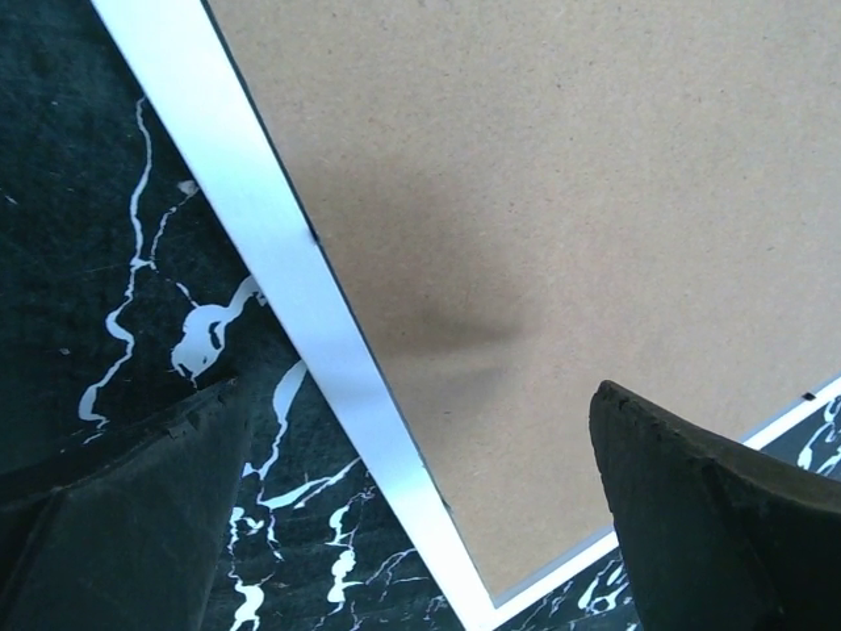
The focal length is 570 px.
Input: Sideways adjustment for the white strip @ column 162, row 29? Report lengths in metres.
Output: Left 0.044 m
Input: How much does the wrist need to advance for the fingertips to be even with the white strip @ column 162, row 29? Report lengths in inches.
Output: 0.8 in
